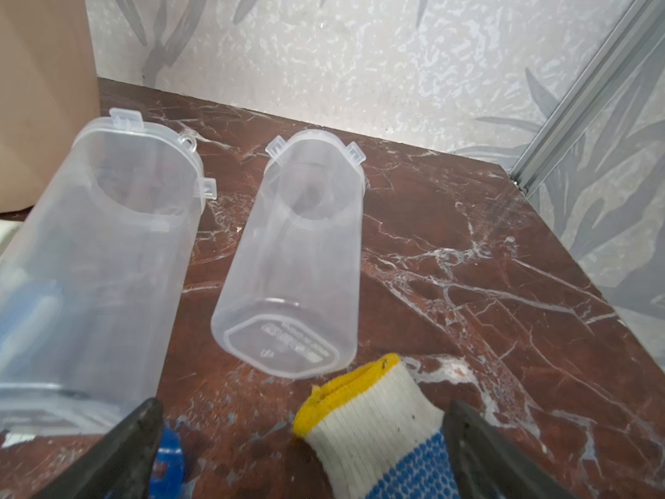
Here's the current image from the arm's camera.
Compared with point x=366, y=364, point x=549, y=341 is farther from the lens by 6.3 centimetres.
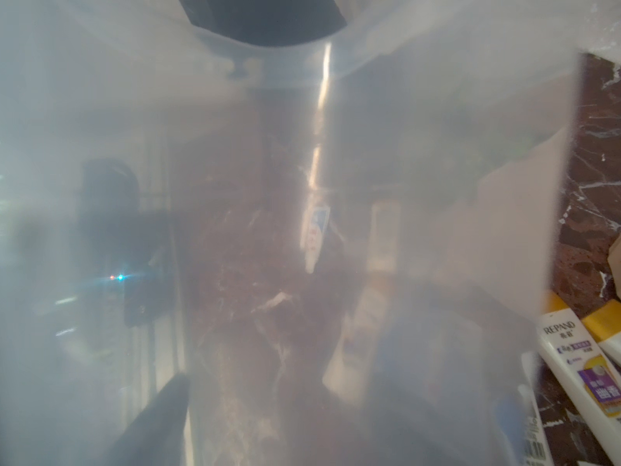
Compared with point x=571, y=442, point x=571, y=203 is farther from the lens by 10.9 centimetres.
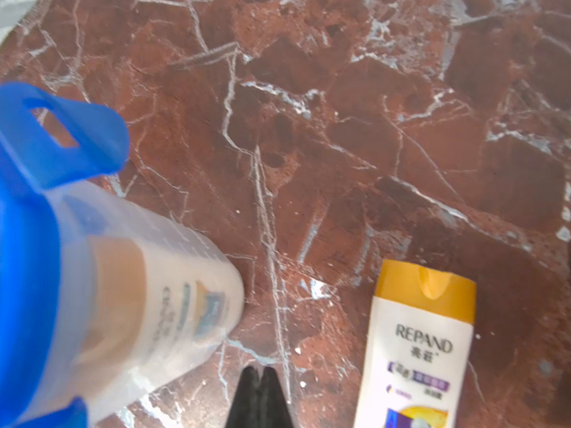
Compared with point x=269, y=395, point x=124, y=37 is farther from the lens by 17.0 centimetres.
